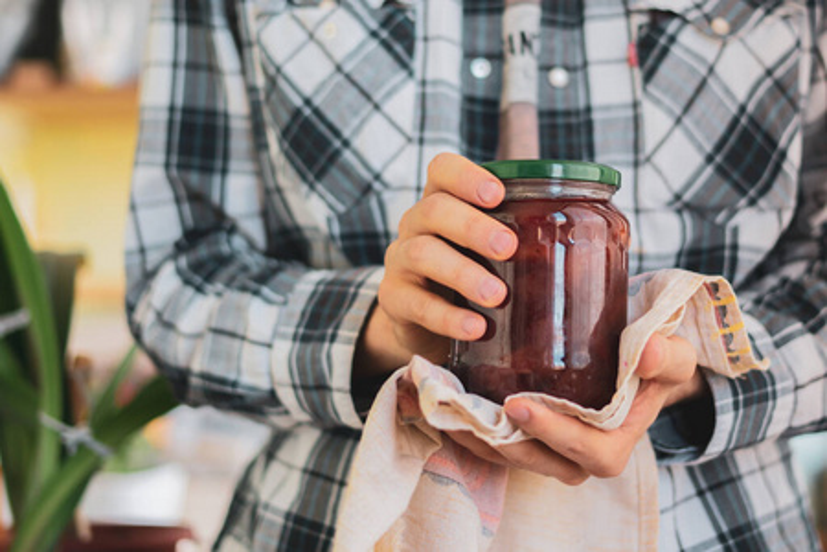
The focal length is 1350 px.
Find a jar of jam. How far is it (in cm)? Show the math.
Position in the image: (554, 287)
Opposite edges: (537, 391), (572, 162)
Size in the image = √((572 - 537)² + (391 - 162)²) = 232 px
Actual size ≈ 11.7 cm
Distance from the camera = focal length × actual size / size in the image = 1350 × 11.7 / 232 = 68.1 cm
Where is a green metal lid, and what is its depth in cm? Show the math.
Position in the image: (554, 170)
Opposite edges: (482, 166), (620, 175)
Size in the image = √((620 - 482)² + (175 - 166)²) = 138 px
Actual size ≈ 6.9 cm
Distance from the camera = focal length × actual size / size in the image = 1350 × 6.9 / 138 = 67.5 cm
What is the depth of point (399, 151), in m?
0.934
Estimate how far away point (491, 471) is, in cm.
76.1
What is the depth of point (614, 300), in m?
0.700
